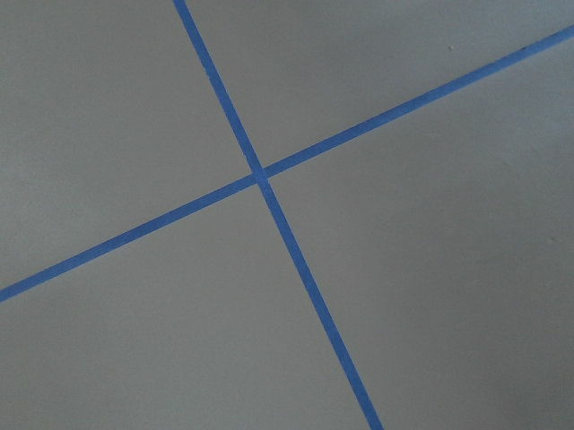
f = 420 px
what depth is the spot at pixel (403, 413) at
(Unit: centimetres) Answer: 35.9
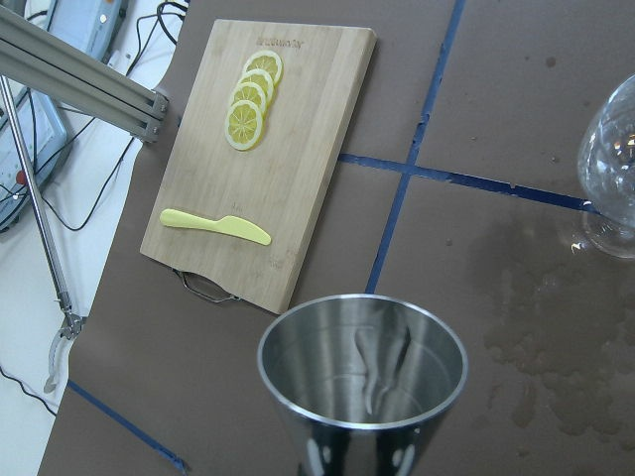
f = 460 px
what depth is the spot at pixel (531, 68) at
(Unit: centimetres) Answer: 44.1
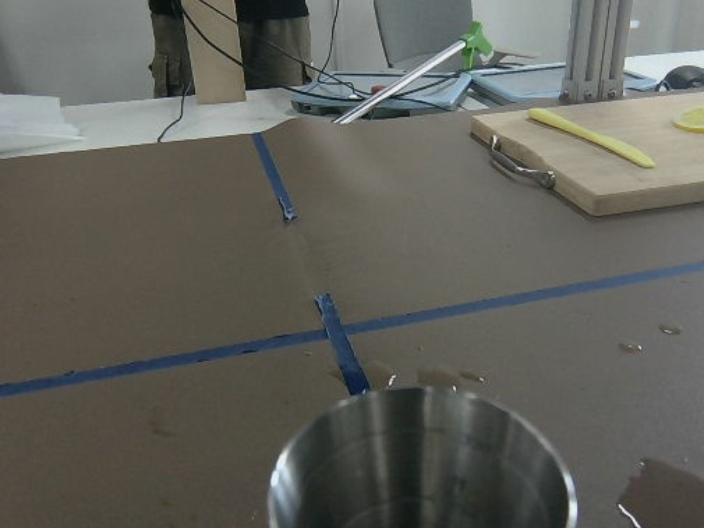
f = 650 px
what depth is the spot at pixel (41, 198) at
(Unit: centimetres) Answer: 55.7
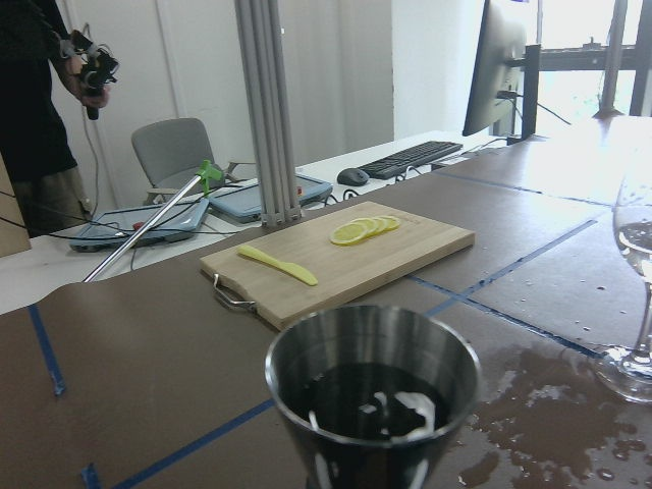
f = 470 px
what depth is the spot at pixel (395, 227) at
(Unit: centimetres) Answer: 72.6
